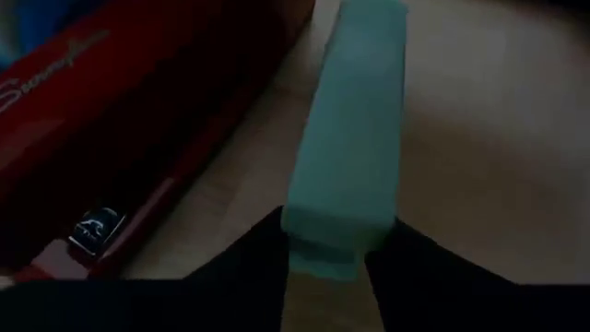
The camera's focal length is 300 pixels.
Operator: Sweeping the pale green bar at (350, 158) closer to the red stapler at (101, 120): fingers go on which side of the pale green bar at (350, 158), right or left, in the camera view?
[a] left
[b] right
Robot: b
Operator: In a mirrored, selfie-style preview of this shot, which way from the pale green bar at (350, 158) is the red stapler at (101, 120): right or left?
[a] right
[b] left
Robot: a
